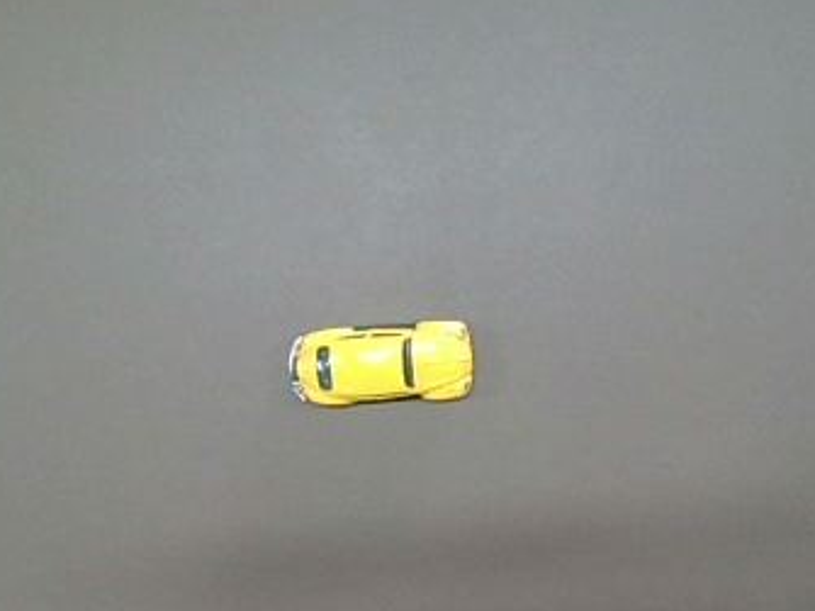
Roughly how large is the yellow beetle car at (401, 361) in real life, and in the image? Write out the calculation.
Real span ≈ 10.8 cm
Opposite edges: (289, 367), (472, 358)
Span in pixels = sqrt((472 - 289)^2 + (367 - 358)^2) = 183 px
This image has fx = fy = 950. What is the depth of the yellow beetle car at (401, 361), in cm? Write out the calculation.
Depth = focal length * real span / span in pixels = 950 * 10.8 / 183 = 56.1 cm
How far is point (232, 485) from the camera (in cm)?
59.6
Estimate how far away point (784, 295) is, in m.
0.571
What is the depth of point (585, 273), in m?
0.575
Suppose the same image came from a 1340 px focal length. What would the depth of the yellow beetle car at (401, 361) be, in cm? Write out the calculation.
Depth = focal length * real span / span in pixels = 1340 * 10.8 / 183 = 79.1 cm
